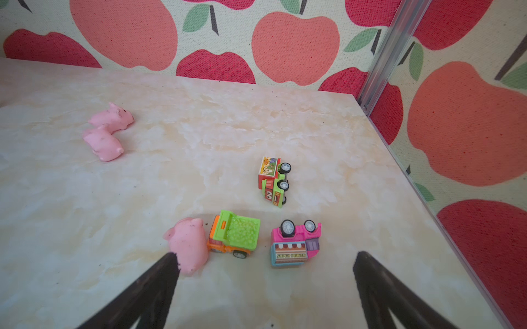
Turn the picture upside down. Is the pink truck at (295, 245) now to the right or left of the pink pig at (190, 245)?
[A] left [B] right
A
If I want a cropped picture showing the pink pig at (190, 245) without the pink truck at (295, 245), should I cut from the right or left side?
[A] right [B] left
A
